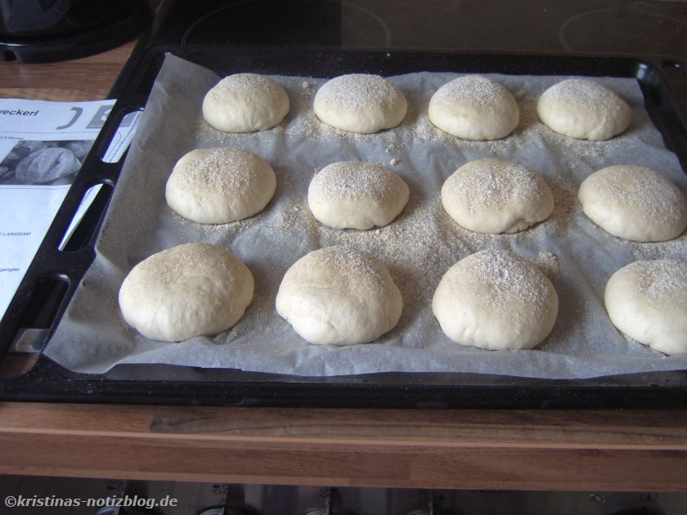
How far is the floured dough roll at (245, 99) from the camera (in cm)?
51.2
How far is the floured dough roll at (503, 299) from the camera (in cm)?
38.6
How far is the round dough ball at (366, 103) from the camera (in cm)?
51.2
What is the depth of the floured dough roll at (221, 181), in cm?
45.5
